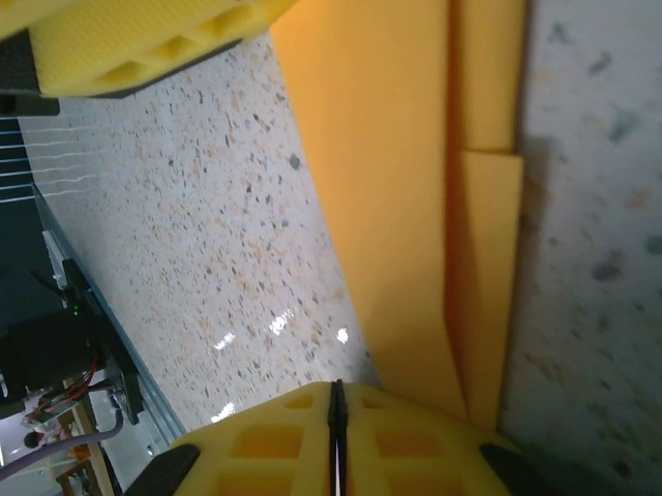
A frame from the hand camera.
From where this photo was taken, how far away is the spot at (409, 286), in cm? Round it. Its depth is about 7 cm.
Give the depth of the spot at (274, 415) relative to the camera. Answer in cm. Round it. I'd say 7 cm.
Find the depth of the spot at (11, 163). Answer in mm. It's roughly 541 mm from the lens.
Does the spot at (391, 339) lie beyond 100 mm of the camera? no
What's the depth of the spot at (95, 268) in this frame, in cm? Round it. About 34 cm from the camera.
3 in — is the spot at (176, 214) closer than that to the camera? no
